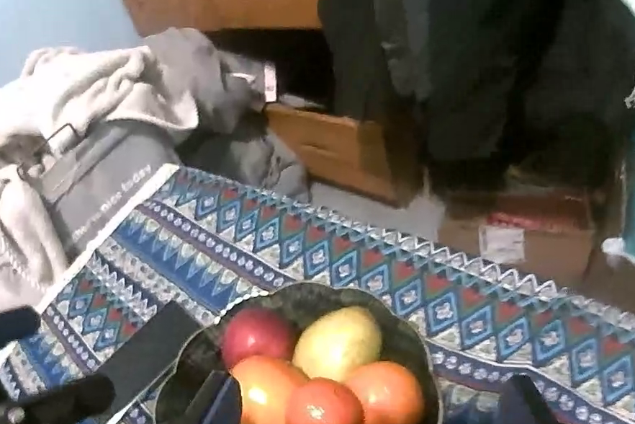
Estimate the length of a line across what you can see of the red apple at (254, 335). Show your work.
Physical size: about 6.2 cm
Edge pixels: (222, 341), (293, 329)
Apparent size = sqrt((293 - 222)^2 + (341 - 329)^2) = 72 px
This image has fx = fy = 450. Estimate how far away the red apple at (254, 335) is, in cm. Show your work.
Depth = focal length * physical size / apparent size = 450 * 6.2 / 72 = 38.8 cm
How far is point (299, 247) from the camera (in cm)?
46.8
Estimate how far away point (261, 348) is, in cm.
35.0
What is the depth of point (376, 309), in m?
0.36
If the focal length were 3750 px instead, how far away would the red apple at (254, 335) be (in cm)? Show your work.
Depth = focal length * physical size / apparent size = 3750 * 6.2 / 72 = 322.9 cm
